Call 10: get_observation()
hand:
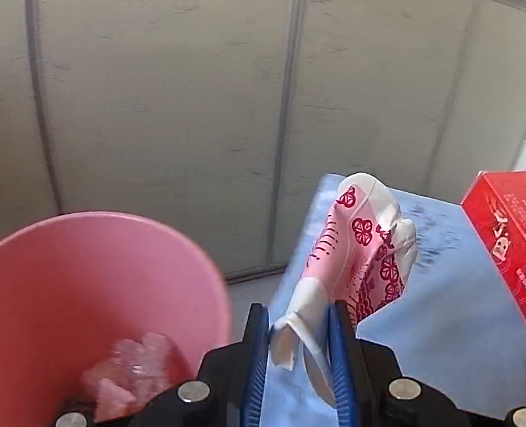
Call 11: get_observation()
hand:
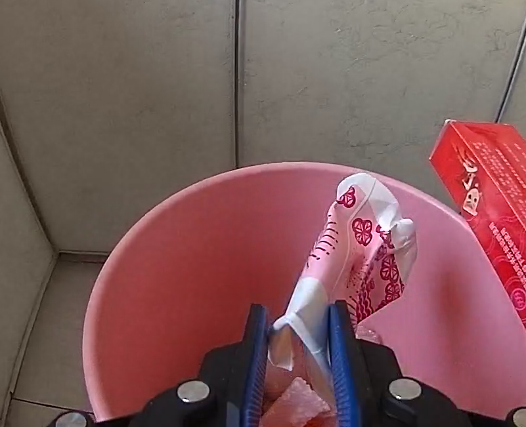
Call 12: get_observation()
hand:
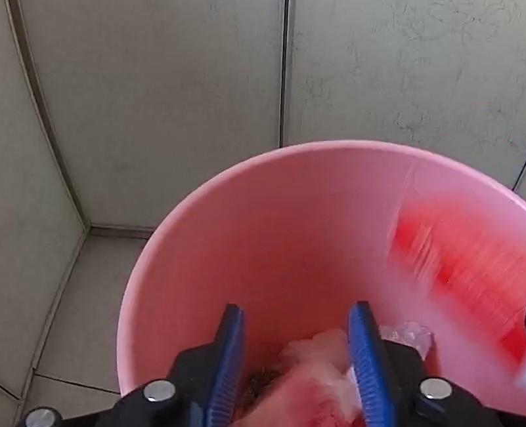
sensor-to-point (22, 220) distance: 0.549 meters.
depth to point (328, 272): 0.282 meters.
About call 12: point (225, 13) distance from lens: 0.446 meters.
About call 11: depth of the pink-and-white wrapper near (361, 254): 0.148 meters.
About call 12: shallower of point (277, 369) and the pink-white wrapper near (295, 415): The pink-white wrapper near (295, 415).
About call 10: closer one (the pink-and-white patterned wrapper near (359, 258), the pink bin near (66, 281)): The pink-and-white patterned wrapper.
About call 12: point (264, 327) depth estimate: 0.287 meters.
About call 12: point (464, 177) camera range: 0.213 meters.
